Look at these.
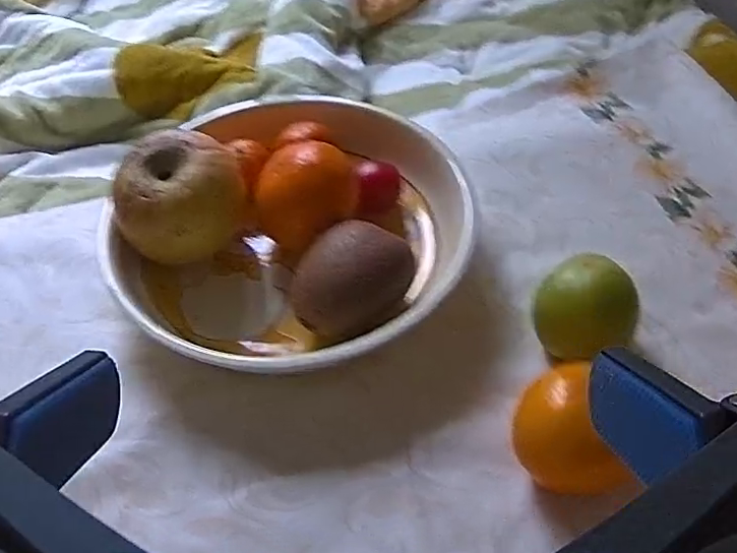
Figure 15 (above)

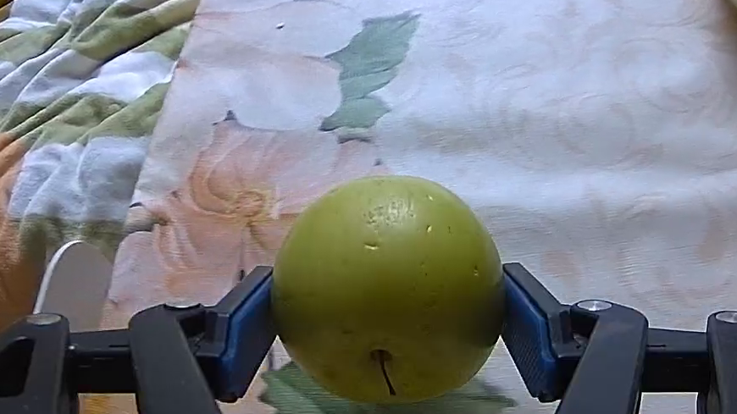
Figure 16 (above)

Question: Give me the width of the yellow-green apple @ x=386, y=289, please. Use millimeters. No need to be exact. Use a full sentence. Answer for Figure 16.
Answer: The real-world width of the yellow-green apple @ x=386, y=289 is close to 48 millimetres.

